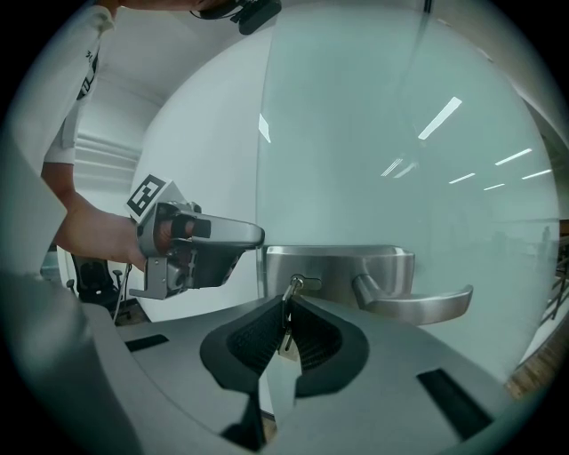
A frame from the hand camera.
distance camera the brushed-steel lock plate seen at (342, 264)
It's roughly 13.9 centimeters from the lens.
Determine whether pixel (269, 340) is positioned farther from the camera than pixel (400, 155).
no
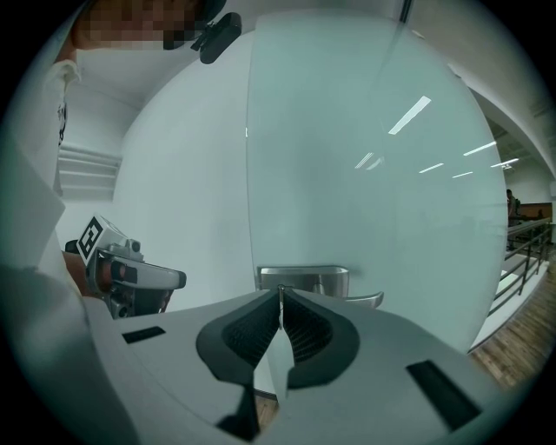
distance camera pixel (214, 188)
It's roughly 33.0 centimeters from the lens.
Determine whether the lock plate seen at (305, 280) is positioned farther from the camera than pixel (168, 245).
no
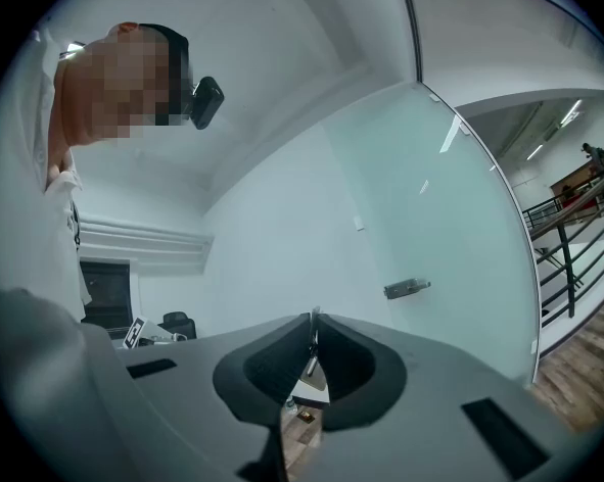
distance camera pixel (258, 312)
It's roughly 125.8 centimeters from the lens.
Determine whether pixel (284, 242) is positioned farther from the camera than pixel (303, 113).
no
